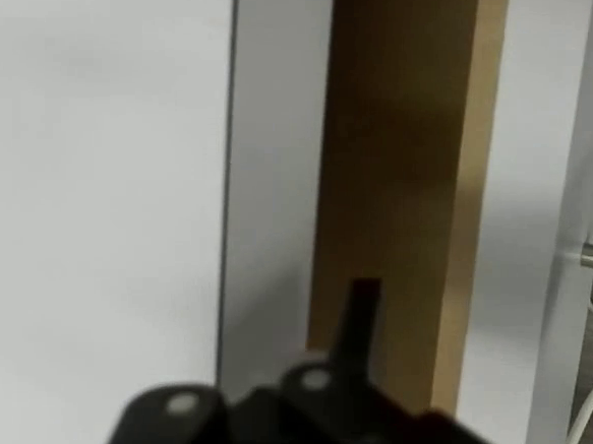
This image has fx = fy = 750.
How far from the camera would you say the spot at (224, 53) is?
In camera coordinates, the spot at (224, 53) has a depth of 143 millimeters.
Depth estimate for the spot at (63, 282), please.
From the viewpoint of this photo, the spot at (63, 282) is 173 millimeters away.
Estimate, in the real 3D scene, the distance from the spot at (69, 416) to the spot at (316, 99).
The segment joining the spot at (69, 416) and the spot at (316, 99) has a length of 90 millimeters.
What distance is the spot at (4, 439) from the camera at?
From the lens, the spot at (4, 439) is about 192 millimeters away.
